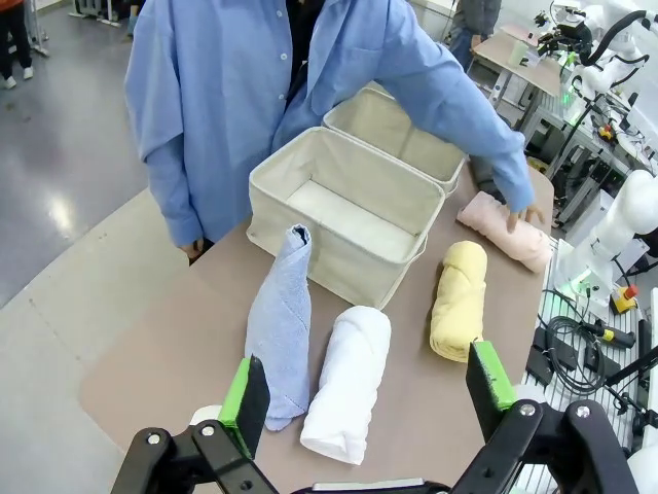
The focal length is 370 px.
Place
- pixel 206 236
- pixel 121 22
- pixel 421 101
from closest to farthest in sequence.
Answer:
1. pixel 421 101
2. pixel 206 236
3. pixel 121 22

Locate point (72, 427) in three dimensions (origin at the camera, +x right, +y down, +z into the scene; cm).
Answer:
(-95.7, 65.8, 105.0)

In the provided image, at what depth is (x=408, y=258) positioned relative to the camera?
517 mm

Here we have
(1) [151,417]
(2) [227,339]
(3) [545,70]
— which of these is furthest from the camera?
(3) [545,70]

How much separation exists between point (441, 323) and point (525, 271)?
1.111 feet

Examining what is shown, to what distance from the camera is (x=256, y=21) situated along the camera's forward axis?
51.1 cm

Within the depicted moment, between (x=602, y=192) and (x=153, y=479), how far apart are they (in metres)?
2.745

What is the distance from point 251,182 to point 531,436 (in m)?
0.531

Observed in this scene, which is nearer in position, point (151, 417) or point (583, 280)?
point (151, 417)

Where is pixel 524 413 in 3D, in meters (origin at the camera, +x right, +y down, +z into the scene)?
(0.051, 0.042, 0.082)

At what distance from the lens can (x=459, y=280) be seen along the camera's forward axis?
0.605m

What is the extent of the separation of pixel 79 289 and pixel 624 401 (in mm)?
2012

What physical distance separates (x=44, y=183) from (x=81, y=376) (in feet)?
4.208

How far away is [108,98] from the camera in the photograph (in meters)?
2.358

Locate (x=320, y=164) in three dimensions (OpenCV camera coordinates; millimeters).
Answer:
(-16, -177, 741)

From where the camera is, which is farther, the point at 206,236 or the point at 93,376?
the point at 206,236

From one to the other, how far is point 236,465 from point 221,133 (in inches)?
25.01

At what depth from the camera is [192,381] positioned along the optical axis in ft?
1.602

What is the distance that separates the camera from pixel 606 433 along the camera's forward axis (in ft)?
0.217

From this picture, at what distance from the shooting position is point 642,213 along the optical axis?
68.9cm

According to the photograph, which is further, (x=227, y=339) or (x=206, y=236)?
(x=206, y=236)

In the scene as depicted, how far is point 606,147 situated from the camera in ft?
6.423

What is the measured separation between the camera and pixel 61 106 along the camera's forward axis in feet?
7.287
